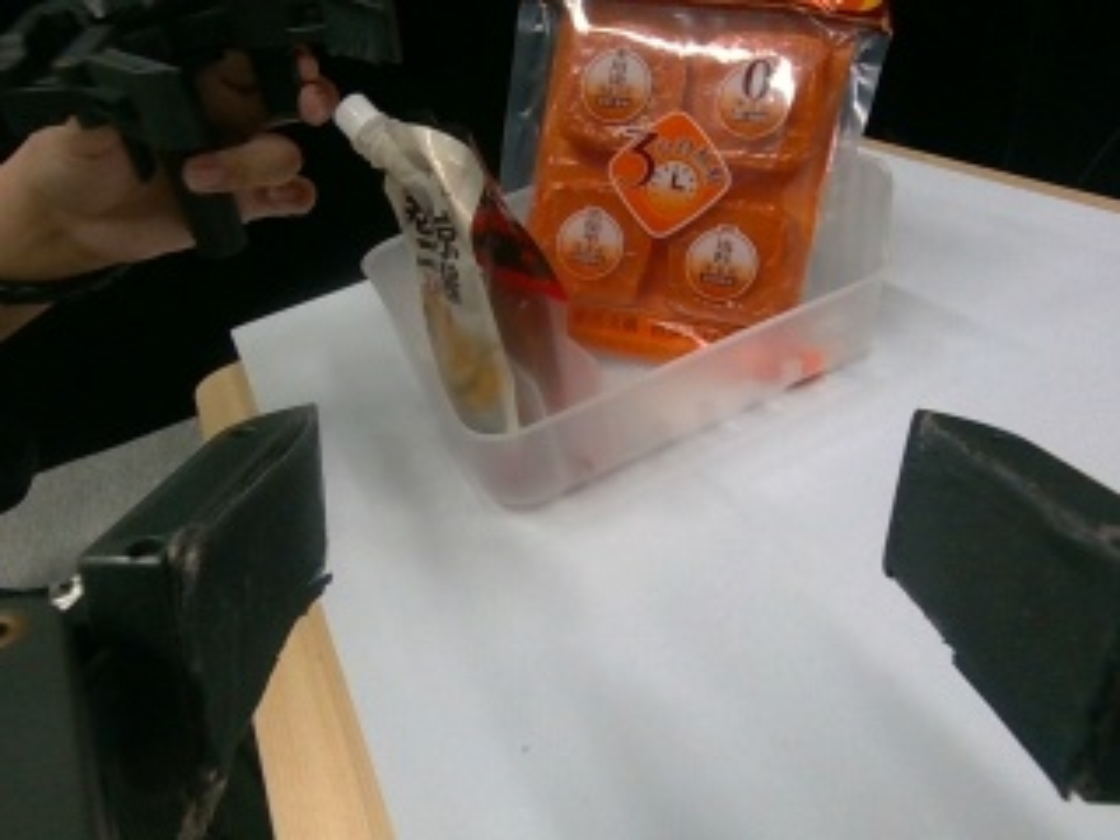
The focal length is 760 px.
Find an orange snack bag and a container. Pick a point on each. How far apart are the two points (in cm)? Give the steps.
Orange snack bag: at (705, 103), depth ≈ 37.3 cm
Container: at (649, 404), depth ≈ 33.6 cm
Gap in the image plane ≈ 15.3 cm
Depth gap = 37.3 − 33.6 = 3.7 cm
Straight-line distance = √(gap in the image plane² + depth gap²) = √(15.3² + 3.7²) = 15.7 cm
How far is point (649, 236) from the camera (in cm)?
39.0
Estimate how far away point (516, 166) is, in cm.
41.1
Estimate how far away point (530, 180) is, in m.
0.41
